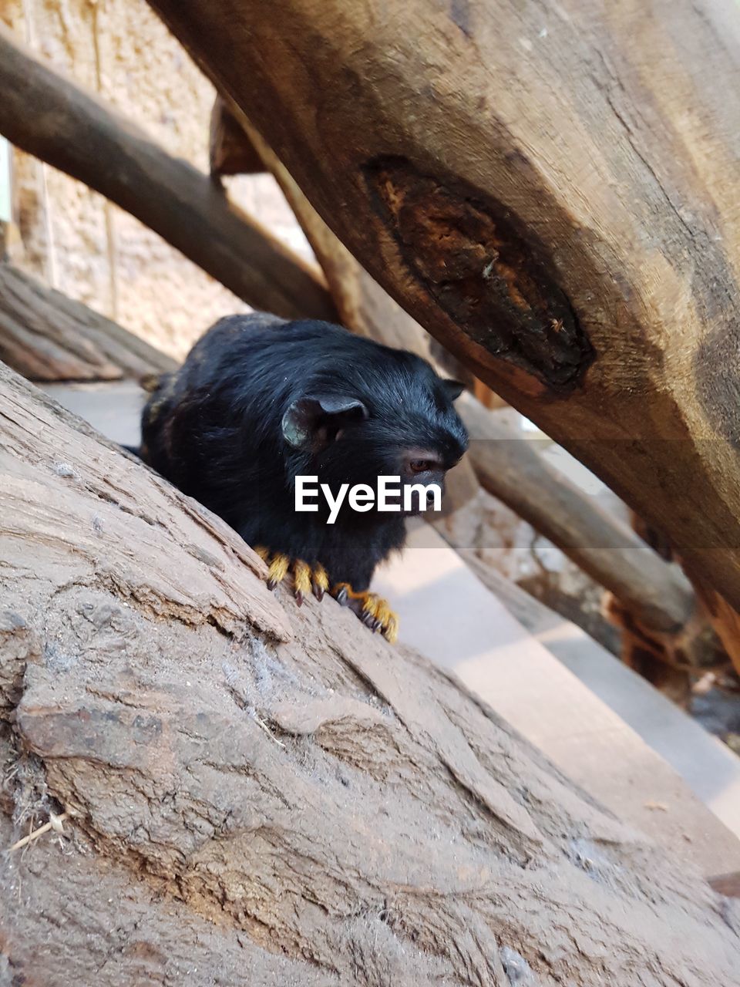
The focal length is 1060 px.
Quick one: depth of the black tamarin monkey located at x=298, y=432? ~13.0 inches
Width across the black tamarin monkey located at x=298, y=432, please. ~3.7 inches
